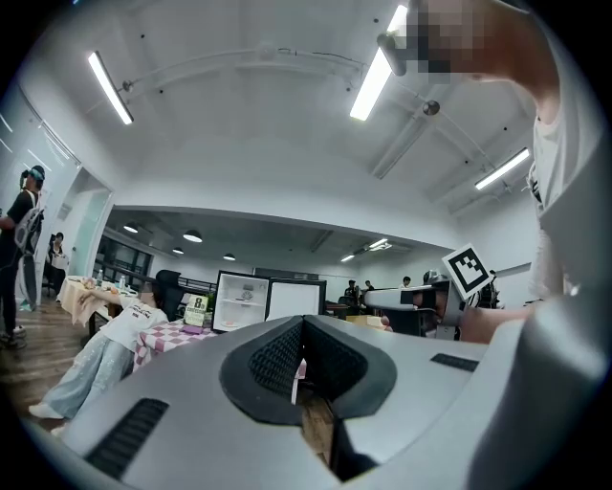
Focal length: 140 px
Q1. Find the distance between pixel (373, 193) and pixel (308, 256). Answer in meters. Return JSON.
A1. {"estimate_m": 3.123}

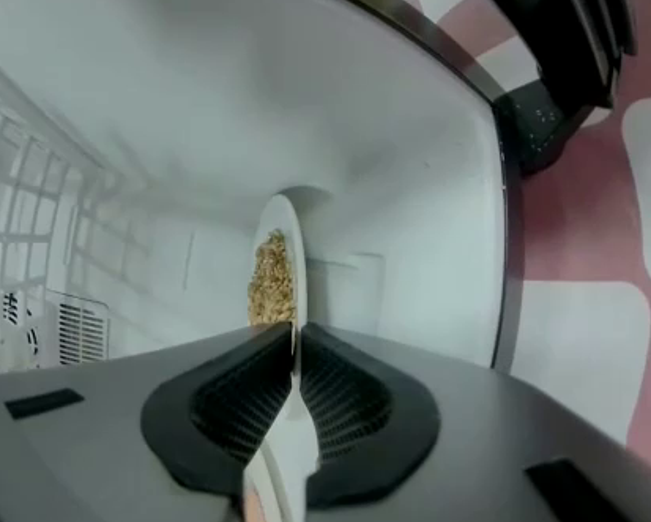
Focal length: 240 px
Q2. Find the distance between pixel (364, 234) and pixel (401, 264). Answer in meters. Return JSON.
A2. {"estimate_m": 0.023}

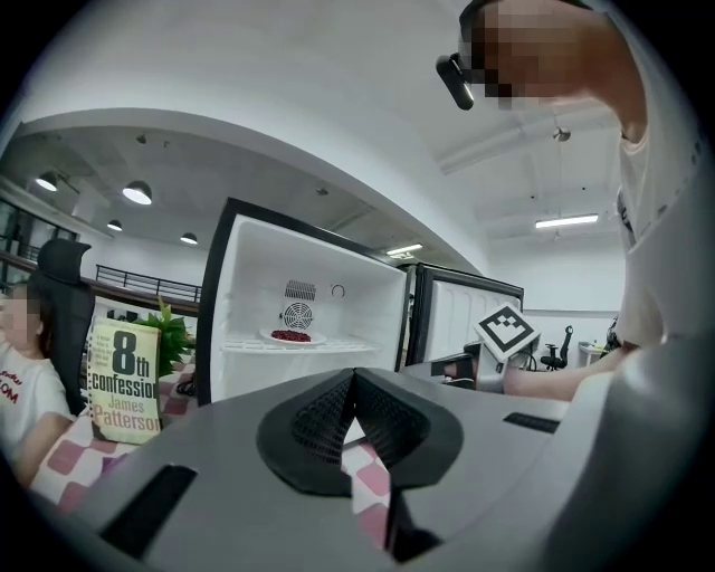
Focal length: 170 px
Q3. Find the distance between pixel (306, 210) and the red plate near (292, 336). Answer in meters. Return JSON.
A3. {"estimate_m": 3.468}

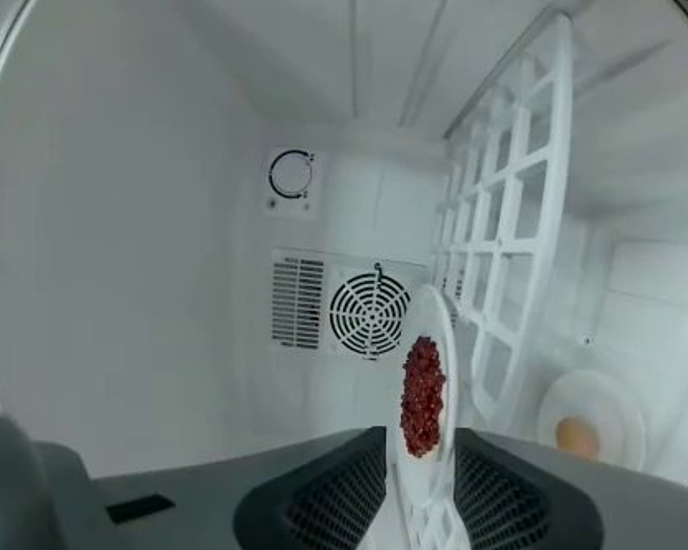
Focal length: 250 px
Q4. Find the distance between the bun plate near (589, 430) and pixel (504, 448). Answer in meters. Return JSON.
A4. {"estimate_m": 0.226}

